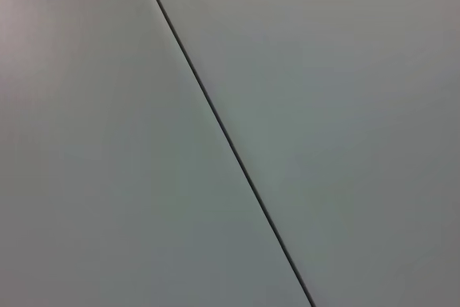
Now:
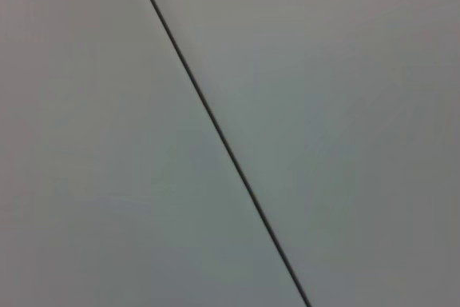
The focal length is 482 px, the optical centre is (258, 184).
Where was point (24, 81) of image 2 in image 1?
[107, 198]
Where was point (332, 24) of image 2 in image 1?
[383, 144]
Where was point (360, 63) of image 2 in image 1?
[411, 180]
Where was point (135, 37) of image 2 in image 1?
[204, 157]
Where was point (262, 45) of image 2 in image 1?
[318, 163]
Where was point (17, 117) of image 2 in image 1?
[99, 230]
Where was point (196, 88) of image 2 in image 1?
[259, 202]
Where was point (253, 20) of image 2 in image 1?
[310, 141]
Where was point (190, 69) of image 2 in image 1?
[253, 185]
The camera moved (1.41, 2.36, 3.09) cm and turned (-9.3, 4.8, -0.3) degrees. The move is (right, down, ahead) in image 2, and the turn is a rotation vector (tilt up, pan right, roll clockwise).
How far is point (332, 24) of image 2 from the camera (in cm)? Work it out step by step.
Same point in image 1: (383, 144)
Lens distortion: small
Corrected for the turn = (383, 144) rotated by (9.3, -4.8, 0.3) degrees = (344, 65)
Disparity in y = 65 - 24 = 41 px
Pixels from centre = 65 - 184 = -119 px
Depth = (focal length * move down - pixels from centre * move ahead) / disparity = (482 * 2.36 - (-119) * 3.09) / 41 = (1137.52 - (-367.71)) / 41 = 1505.23 / 41 = 36.7 cm
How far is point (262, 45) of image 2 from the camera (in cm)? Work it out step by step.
Same point in image 1: (318, 163)
Lens distortion: small
Corrected for the turn = (318, 163) rotated by (9.3, -4.8, 0.3) degrees = (278, 84)
Disparity in y = 84 - 45 = 39 px
Pixels from centre = 84 - 184 = -100 px
Depth = (focal length * move down - pixels from centre * move ahead) / disparity = (482 * 2.36 - (-100) * 3.09) / 39 = (1137.52 - (-309)) / 39 = 1446.52 / 39 = 37.1 cm
